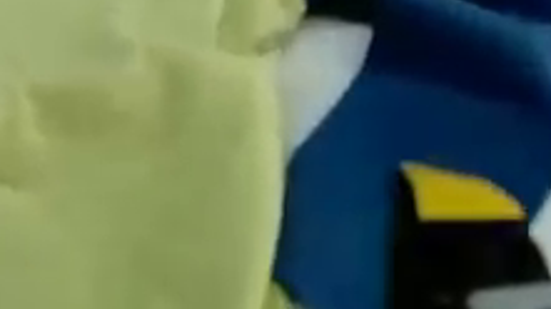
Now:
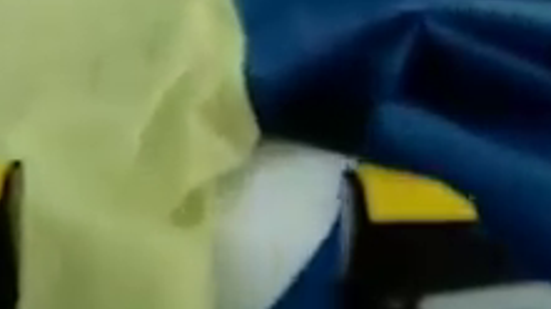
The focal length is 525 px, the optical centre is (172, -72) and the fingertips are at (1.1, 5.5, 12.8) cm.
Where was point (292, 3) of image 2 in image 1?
out of view
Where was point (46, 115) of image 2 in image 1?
[113, 31]
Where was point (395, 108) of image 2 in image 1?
out of view
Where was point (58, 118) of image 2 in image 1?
[125, 32]
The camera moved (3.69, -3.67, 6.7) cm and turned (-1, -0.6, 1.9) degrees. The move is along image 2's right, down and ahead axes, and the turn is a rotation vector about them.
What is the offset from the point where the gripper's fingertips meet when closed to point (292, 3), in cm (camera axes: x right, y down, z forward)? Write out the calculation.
Match in image 1: out of view, so can't triangulate
Depth ≈ 20.7 cm
Right of the camera ≈ 4.9 cm
Down from the camera ≈ 3.0 cm
Offset = (right, down, depth) - fingertips = (4.9, 3.0, 20.7) - (1.1, 5.5, 12.8) = (3.8, -2.5, 7.9) cm
Between the fingers? no
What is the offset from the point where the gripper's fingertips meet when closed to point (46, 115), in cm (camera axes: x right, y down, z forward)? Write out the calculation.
Match in image 1: (113, 31)
Lens distortion: too large to triangulate
Depth ≈ 19.7 cm
Right of the camera ≈ -5.1 cm
Down from the camera ≈ 7.5 cm
Offset = (right, down, depth) - fingertips = (-5.1, 7.5, 19.7) - (1.1, 5.5, 12.8) = (-6.2, 2.0, 6.9) cm
Between the fingers? no
